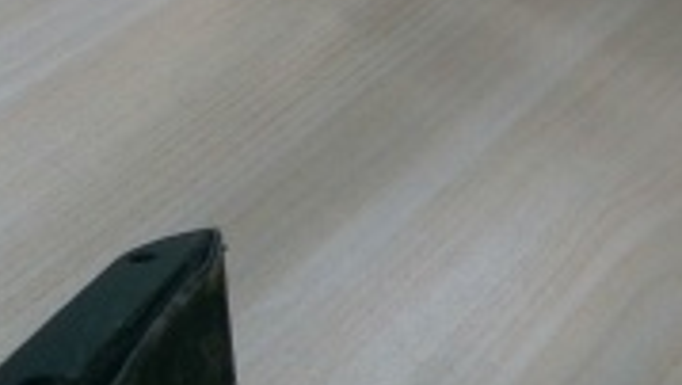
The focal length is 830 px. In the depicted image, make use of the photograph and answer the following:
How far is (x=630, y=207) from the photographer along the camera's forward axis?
155mm

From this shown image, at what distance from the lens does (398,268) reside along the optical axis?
150 mm

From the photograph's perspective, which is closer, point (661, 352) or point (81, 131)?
point (661, 352)

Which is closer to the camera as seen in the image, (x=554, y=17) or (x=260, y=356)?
(x=260, y=356)

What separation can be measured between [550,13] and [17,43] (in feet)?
0.388

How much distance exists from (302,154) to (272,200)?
0.041 ft

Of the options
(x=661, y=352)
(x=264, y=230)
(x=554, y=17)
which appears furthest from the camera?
(x=554, y=17)

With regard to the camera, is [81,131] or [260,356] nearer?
[260,356]

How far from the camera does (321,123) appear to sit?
0.173 meters

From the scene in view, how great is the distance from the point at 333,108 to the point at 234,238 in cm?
3.6

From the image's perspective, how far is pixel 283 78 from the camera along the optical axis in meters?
0.180

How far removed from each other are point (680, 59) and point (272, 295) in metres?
0.105

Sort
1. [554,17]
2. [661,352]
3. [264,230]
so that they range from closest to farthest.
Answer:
1. [661,352]
2. [264,230]
3. [554,17]

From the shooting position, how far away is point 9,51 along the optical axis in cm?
18.9

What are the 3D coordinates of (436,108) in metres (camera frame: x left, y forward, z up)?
(-0.020, 0.173, 0.018)

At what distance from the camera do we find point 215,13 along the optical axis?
19.4 cm

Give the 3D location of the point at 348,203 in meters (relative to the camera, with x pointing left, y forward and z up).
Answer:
(-0.002, 0.160, -0.002)

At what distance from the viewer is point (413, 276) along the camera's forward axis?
149mm

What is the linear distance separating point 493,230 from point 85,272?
0.074 m

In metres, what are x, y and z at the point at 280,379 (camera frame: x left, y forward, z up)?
(0.010, 0.139, -0.031)

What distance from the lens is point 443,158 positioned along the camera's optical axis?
16.5 centimetres

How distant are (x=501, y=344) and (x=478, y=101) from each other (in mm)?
57

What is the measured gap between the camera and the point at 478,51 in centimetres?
18.3
